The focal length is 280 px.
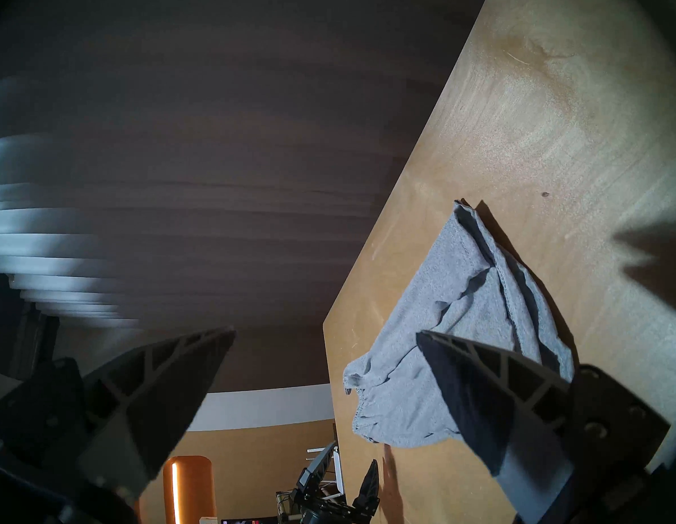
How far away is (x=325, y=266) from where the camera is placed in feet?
5.22

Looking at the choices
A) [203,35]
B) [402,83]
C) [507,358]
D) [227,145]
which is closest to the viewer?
[507,358]

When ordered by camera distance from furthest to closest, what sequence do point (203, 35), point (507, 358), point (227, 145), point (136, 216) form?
1. point (136, 216)
2. point (227, 145)
3. point (203, 35)
4. point (507, 358)

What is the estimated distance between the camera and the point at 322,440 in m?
1.85

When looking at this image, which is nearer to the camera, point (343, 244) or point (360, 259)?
point (360, 259)

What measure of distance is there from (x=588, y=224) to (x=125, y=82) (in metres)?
1.02

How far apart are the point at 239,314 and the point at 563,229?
6.842 feet

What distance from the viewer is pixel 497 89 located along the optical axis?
230 mm

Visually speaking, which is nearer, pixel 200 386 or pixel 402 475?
pixel 200 386

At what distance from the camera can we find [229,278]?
1583 millimetres

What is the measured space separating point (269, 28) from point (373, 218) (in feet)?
2.86

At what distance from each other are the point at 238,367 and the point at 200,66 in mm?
1844

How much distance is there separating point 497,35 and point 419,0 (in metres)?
0.59

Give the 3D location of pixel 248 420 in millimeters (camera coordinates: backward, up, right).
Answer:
(-1458, -888, -494)

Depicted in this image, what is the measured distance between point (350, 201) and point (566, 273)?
3.430 ft

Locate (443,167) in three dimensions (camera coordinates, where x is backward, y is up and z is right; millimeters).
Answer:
(-315, 110, 124)

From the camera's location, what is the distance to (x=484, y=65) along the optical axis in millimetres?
238

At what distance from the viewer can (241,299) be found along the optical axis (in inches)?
71.62

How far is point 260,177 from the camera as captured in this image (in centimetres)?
101.5

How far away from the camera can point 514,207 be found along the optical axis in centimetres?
22.6

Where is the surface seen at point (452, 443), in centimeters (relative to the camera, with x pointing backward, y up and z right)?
(-30.0, -21.2, 13.4)

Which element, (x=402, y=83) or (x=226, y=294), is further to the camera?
(x=226, y=294)

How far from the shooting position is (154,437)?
61mm
